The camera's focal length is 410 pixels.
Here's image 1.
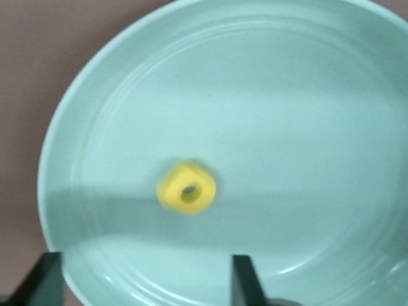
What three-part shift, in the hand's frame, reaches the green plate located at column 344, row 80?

Right by 8.7 cm, up by 7.6 cm, forward by 3.1 cm.

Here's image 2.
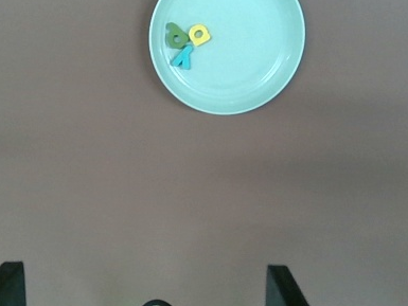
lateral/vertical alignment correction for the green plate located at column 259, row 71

Right by 12.7 cm, up by 8.5 cm.

